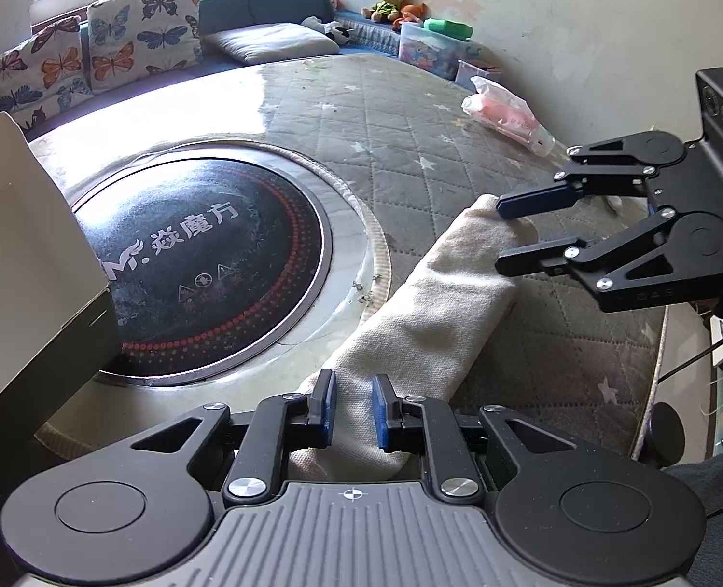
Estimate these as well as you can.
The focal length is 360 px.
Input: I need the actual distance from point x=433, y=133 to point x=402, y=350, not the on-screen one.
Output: 328 millimeters
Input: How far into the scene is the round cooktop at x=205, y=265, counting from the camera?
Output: 220 millimeters
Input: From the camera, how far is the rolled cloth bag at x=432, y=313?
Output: 180 millimeters
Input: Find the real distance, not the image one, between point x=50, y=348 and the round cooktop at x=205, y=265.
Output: 127 millimeters
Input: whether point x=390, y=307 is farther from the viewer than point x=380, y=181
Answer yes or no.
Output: No
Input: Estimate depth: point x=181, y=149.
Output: 306 millimeters
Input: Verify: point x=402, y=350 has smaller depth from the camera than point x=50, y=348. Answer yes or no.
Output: No
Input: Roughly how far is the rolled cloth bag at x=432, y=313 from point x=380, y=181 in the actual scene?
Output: 170 millimeters
